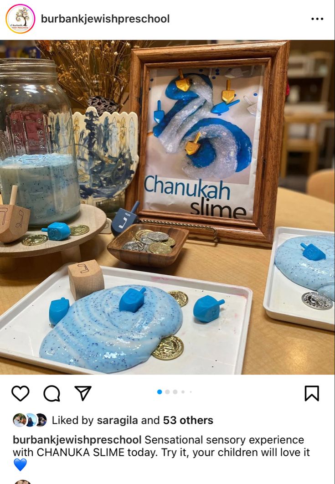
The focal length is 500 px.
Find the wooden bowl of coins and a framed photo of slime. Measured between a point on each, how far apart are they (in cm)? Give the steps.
Wooden bowl of coins: pixel (148, 244), depth: about 68.4 cm
Framed photo of slime: pixel (210, 137), depth: about 72.9 cm
Offset in the image plane: about 18.1 cm
Depth offset = 72.9 - 68.4 = 4.5 cm
Straight-line distance = sqrt(offset in the image plane^2 + depth offset^2) = sqrt(18.1^2 + 4.5^2) = 18.7 cm
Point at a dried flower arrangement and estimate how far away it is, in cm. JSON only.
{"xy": [93, 70], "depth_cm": 75.5}
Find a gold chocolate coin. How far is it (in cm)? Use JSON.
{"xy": [169, 348], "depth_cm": 54.4}
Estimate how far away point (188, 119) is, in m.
0.734
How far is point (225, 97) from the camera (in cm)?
71.2
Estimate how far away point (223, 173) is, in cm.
73.3
